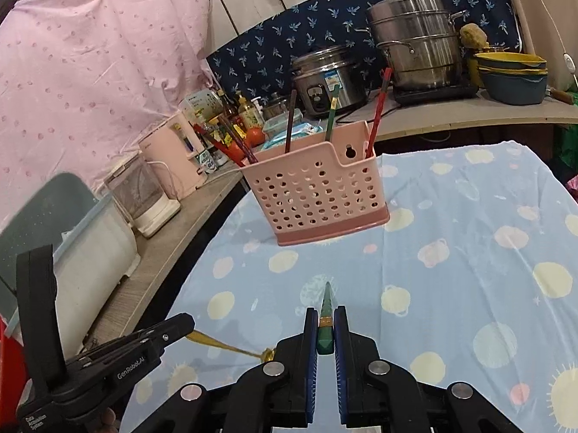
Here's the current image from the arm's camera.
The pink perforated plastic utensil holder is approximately 7.0 in in width.
